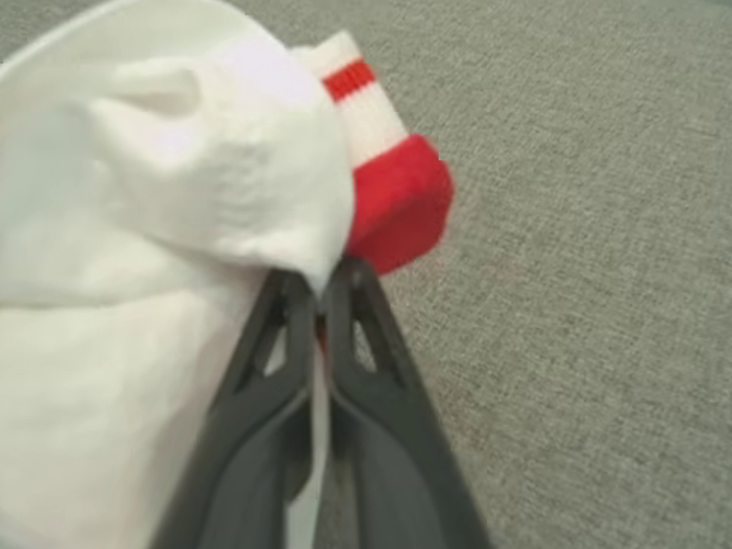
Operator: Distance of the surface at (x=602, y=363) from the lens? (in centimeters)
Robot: about 16.8 centimeters
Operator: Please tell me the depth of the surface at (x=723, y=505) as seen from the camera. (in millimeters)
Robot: about 148 millimeters
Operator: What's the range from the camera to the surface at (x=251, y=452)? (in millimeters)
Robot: about 70 millimeters
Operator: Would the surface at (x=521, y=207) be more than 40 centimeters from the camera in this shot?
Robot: no
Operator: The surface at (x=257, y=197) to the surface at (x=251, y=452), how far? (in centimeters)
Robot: about 3.2 centimeters
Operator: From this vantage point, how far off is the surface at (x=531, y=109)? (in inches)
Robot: about 8.9 inches
